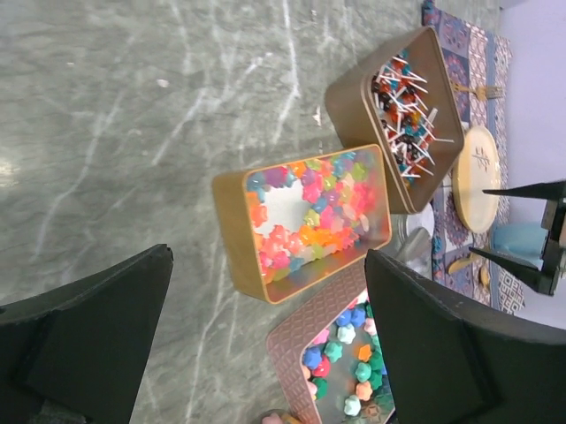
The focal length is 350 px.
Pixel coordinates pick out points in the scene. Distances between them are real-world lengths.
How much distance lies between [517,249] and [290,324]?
0.60 m

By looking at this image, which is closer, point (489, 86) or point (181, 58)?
point (181, 58)

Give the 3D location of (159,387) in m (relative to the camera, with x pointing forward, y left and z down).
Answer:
(0.280, 0.100, 0.141)

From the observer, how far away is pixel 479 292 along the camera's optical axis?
0.70m

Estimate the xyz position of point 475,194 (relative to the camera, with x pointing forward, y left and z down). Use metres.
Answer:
(0.661, -0.372, -0.037)

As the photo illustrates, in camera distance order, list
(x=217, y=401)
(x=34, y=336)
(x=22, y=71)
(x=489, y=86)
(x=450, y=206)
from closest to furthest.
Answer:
1. (x=34, y=336)
2. (x=22, y=71)
3. (x=217, y=401)
4. (x=450, y=206)
5. (x=489, y=86)

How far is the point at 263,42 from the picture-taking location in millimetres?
339

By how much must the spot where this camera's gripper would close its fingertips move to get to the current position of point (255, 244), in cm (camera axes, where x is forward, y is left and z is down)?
(12.8, 1.5, 0.6)

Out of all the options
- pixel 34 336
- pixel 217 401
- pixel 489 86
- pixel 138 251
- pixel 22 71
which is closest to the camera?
pixel 34 336

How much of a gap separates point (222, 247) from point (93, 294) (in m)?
0.23

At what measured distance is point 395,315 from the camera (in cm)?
11.2

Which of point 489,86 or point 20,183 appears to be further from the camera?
point 489,86

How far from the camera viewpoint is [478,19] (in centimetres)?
67.3

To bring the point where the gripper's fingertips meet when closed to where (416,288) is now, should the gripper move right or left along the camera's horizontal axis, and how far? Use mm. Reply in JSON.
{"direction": "right", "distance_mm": 44}

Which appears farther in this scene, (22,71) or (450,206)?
(450,206)

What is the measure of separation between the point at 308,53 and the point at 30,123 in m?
0.27

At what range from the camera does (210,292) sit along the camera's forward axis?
308 mm

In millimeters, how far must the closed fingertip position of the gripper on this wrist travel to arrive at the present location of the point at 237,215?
141

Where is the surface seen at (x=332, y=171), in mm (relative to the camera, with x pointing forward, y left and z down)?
(392, -58, -48)

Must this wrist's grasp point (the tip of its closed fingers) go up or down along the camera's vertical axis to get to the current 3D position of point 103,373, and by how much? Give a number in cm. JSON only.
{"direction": "down", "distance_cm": 2.6}

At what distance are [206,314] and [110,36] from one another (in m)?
0.23

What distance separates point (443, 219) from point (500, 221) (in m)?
0.28

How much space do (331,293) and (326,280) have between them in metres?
0.02

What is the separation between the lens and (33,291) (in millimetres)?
224

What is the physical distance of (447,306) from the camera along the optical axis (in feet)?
0.28

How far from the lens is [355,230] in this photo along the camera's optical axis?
0.41m

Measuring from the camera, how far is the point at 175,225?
28.6 cm
